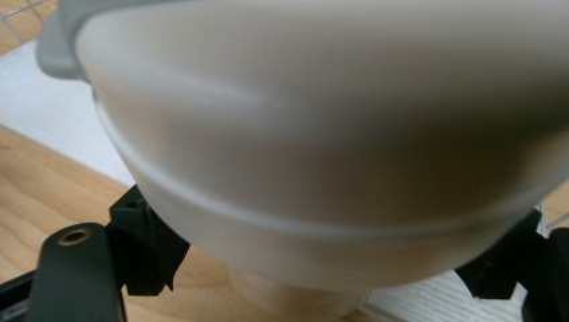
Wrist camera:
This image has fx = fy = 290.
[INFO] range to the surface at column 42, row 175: 183 millimeters
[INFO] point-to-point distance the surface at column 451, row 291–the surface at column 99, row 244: 131 millimeters
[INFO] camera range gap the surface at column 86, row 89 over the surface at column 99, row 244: 149 millimeters
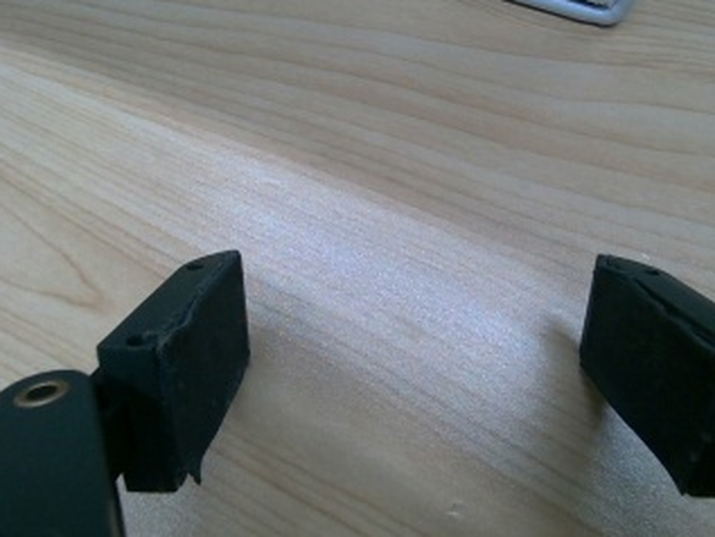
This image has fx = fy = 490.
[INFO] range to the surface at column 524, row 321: 107 millimeters
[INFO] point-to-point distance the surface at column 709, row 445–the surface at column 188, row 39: 164 millimeters
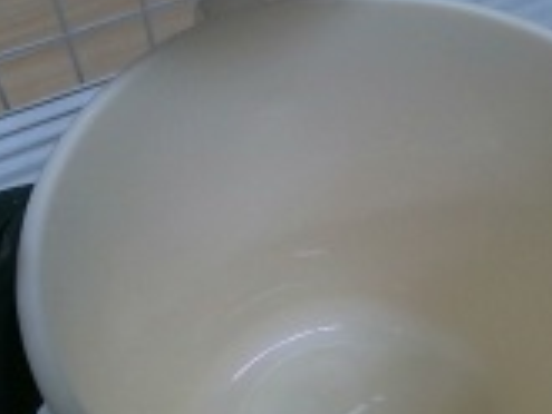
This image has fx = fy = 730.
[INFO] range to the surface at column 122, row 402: 99 millimeters
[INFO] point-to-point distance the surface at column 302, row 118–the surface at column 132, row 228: 30 millimeters
